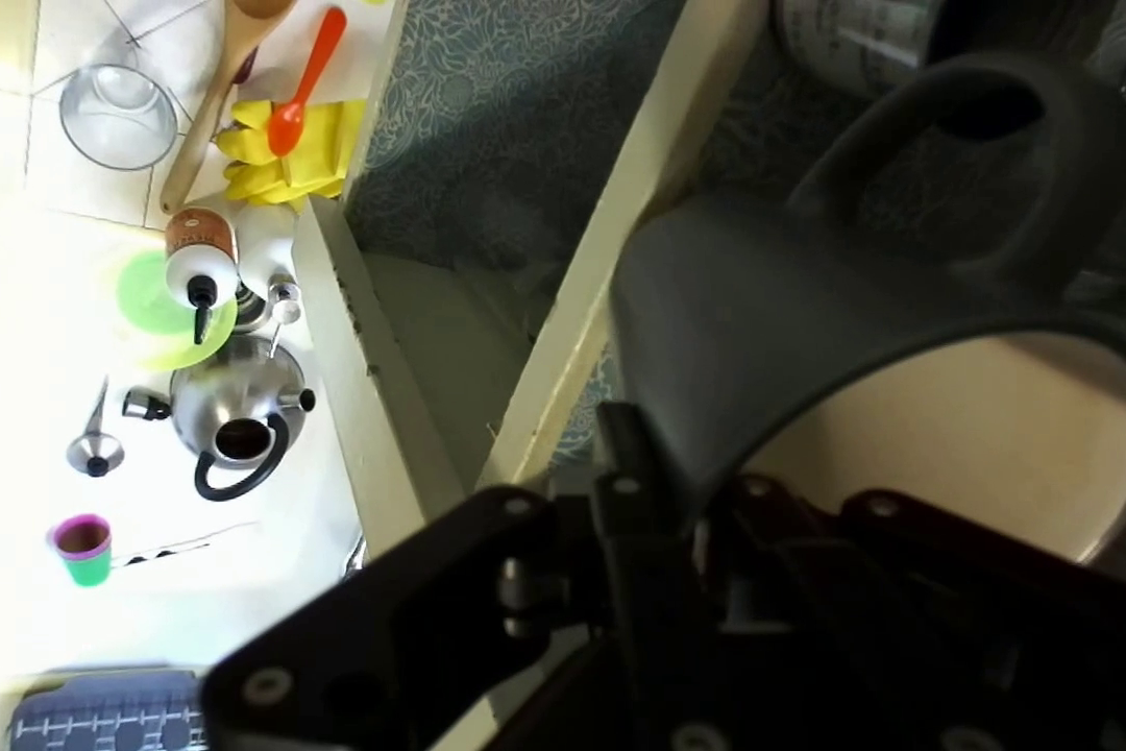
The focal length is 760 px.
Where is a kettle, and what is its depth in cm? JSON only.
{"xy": [242, 400], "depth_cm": 106.0}
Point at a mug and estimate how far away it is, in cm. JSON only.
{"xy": [849, 368], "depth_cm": 11.8}
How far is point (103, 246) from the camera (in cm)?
87.9
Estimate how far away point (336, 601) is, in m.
0.098
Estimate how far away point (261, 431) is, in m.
1.069
